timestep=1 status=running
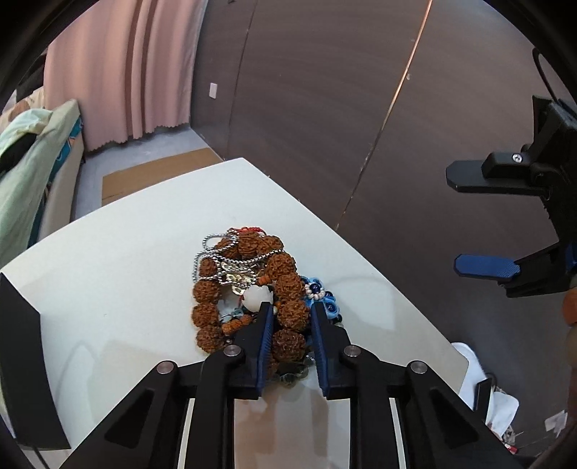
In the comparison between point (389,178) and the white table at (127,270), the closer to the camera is the white table at (127,270).
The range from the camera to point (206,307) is 5.1 inches.
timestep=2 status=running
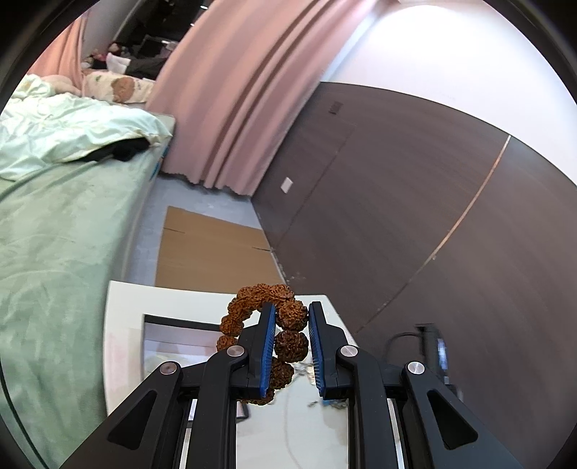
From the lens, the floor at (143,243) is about 34.4 inches away.
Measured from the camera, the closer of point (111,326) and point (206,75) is point (111,326).
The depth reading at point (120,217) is 14.0 inches.
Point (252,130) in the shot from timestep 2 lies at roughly 54.4 inches from the camera.
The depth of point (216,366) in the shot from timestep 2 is 2.6 inches.
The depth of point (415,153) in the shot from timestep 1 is 15.5 inches.
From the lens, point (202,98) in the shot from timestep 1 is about 41.7 inches away.
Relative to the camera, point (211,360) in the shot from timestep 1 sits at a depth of 2.7 inches.
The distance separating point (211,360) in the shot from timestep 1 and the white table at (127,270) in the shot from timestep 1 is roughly 5.0 inches.
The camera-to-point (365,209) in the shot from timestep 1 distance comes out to 22.0 inches.
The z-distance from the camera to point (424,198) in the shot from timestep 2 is 26.4 inches.
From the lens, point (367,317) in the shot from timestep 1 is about 6.3 inches away.
